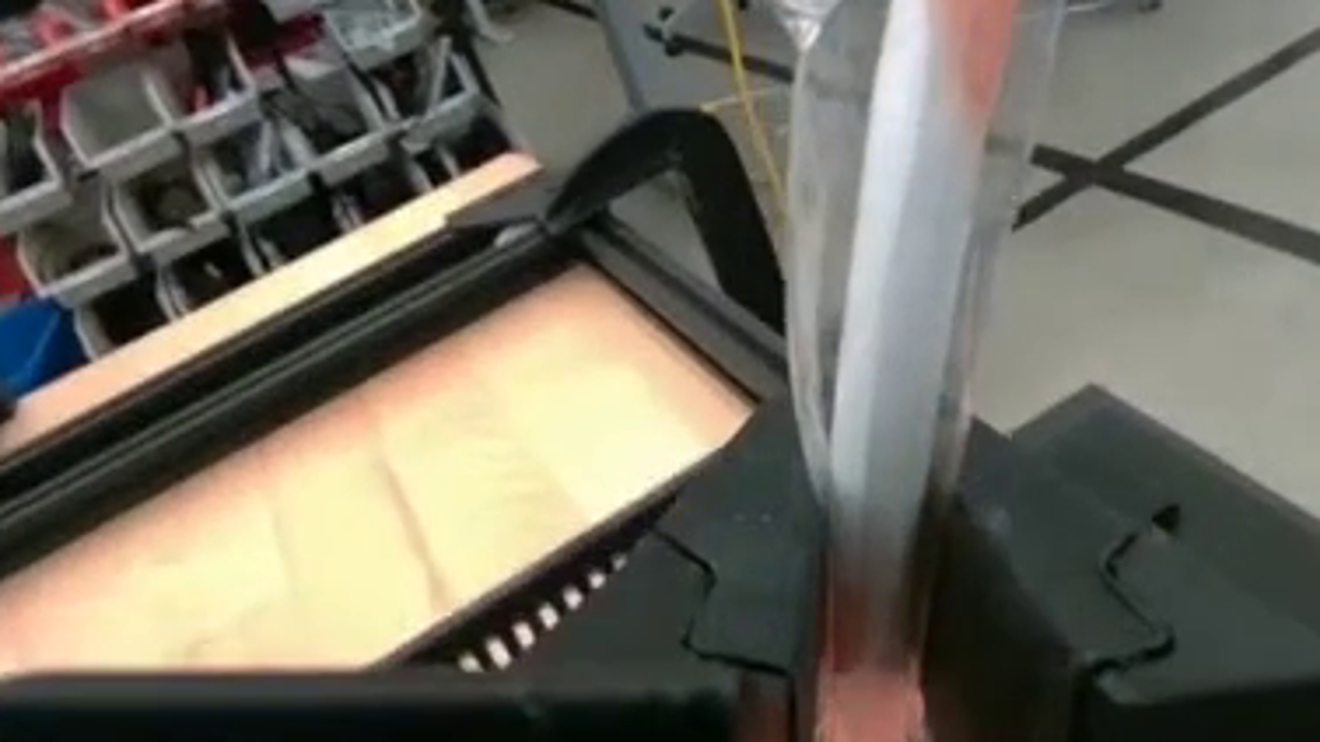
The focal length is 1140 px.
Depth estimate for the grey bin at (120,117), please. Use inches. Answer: 75.3 in
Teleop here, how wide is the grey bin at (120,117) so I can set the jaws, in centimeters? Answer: 18.4 cm
